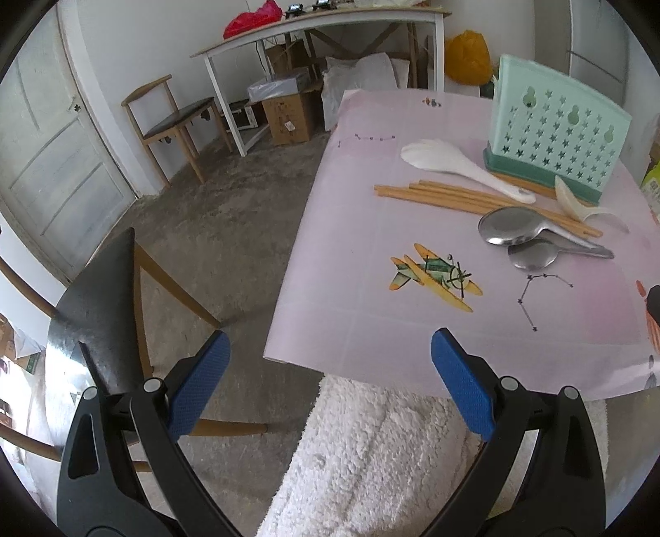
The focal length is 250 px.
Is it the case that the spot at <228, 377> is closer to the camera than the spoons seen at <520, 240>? no
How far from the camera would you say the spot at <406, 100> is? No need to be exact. Close to 41 centimetres.
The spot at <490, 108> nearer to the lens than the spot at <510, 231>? no
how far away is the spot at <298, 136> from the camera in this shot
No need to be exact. That's 134 centimetres.
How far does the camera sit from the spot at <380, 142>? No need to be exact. That's 31 centimetres.
